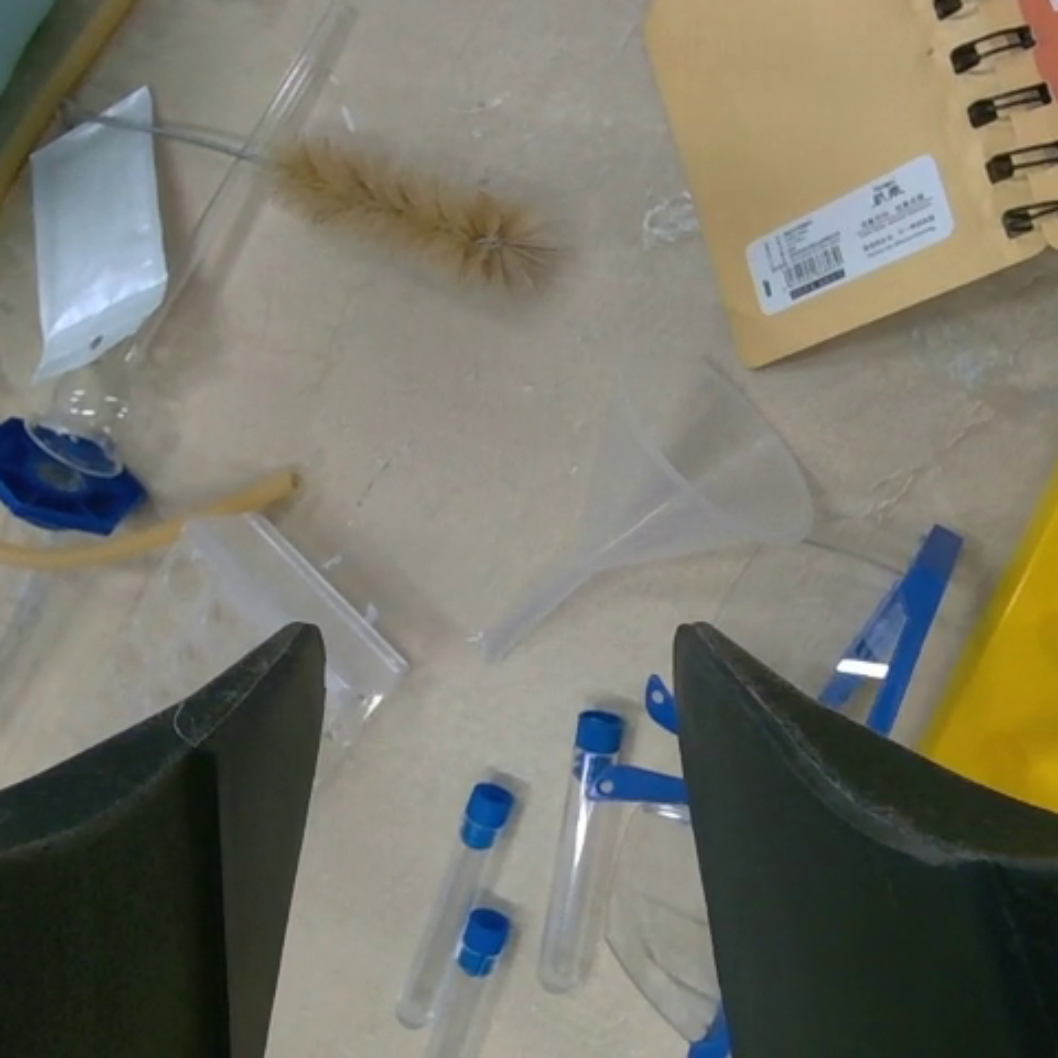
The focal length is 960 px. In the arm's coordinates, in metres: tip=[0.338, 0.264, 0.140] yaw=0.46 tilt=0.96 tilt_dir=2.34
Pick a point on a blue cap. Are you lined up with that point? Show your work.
Blue cap: at (486, 814)
Where the gripper would land, going straight down: (684, 600)
Gap right in the image ≈ -0.057 m
Gap up in the image ≈ -0.063 m
Image right, in the arm's axes = (cos(yaw), sin(yaw)) = (cos(0.46), sin(0.46)) = (0.896, 0.444)
Image up, in the arm's axes = (-sin(yaw), cos(yaw)) = (-0.444, 0.896)
Move = gap right × image right + gap up × image up = -0.057 × (0.896, 0.444) + (-0.063) × (-0.444, 0.896) = (-0.023, -0.082) m
Goal = tip + move = (0.338, 0.264) + (-0.023, -0.082) = (0.315, 0.182) m
Length of the move = √((-0.023)² + (-0.082)²) = 0.085 m
Lined up (within 0.02 m)? 0.085 ≥ 0.02, so no
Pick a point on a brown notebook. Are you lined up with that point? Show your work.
Brown notebook: at (926, 137)
Where the gripper would land, going straight down: (684, 600)
Gap right in the image ≈ 0.062 m
Gap up in the image ≈ 0.108 m
Image right, in the arm's axes = (cos(yaw), sin(yaw)) = (cos(0.46), sin(0.46)) = (0.896, 0.444)
Image up, in the arm's axes = (-sin(yaw), cos(yaw)) = (-0.444, 0.896)
Move = gap right × image right + gap up × image up = 0.062 × (0.896, 0.444) + 0.108 × (-0.444, 0.896) = (0.008, 0.124) m
Goal = tip + move = (0.338, 0.264) + (0.008, 0.124) = (0.346, 0.388) m
Length of the move = √(0.008² + 0.124²) = 0.124 m
Lined up (within 0.02 m)? 0.124 ≥ 0.02, so no
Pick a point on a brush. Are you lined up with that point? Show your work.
Brush: at (349, 188)
Where the gripper would land, going straight down: (684, 600)
Gap right in the image ≈ -0.092 m
Gap up in the image ≈ 0.119 m
Image right, in the arm's axes = (cos(yaw), sin(yaw)) = (cos(0.46), sin(0.46)) = (0.896, 0.444)
Image up, in the arm's axes = (-sin(yaw), cos(yaw)) = (-0.444, 0.896)
Move = gap right × image right + gap up × image up = -0.092 × (0.896, 0.444) + 0.119 × (-0.444, 0.896) = (-0.135, 0.066) m
Goal = tip + move = (0.338, 0.264) + (-0.135, 0.066) = (0.203, 0.330) m
Length of the move = √((-0.135)² + 0.066²) = 0.150 m
Lined up (within 0.02 m)? 0.150 ≥ 0.02, so no
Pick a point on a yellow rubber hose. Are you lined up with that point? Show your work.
Yellow rubber hose: at (272, 490)
Where the gripper would land, going straight down: (684, 600)
Gap right in the image ≈ -0.135 m
Gap up in the image ≈ 0.033 m
Image right, in the arm's axes = (cos(yaw), sin(yaw)) = (cos(0.46), sin(0.46)) = (0.896, 0.444)
Image up, in the arm's axes = (-sin(yaw), cos(yaw)) = (-0.444, 0.896)
Move = gap right × image right + gap up × image up = -0.135 × (0.896, 0.444) + 0.033 × (-0.444, 0.896) = (-0.136, -0.030) m
Goal = tip + move = (0.338, 0.264) + (-0.136, -0.030) = (0.202, 0.234) m
Length of the move = √((-0.136)² + (-0.030)²) = 0.139 m
Lined up (within 0.02 m)? 0.139 ≥ 0.02, so no
